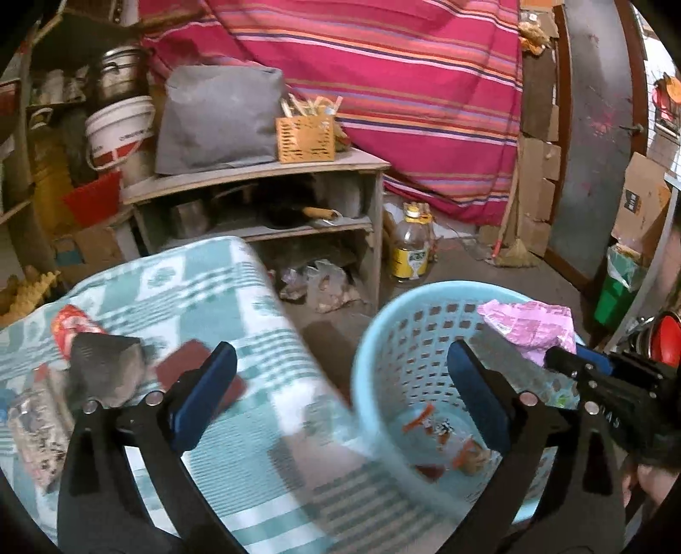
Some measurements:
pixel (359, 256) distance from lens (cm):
98.1
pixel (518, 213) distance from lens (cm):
124.4
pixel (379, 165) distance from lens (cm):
65.3
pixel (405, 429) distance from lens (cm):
33.1
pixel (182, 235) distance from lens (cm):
75.2
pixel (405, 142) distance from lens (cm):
98.0
